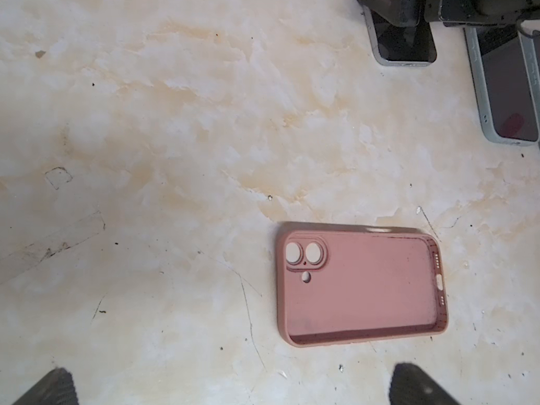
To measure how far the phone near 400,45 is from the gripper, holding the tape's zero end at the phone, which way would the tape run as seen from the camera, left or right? Left
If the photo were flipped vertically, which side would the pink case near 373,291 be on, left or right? Right
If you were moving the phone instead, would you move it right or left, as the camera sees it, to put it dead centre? Left
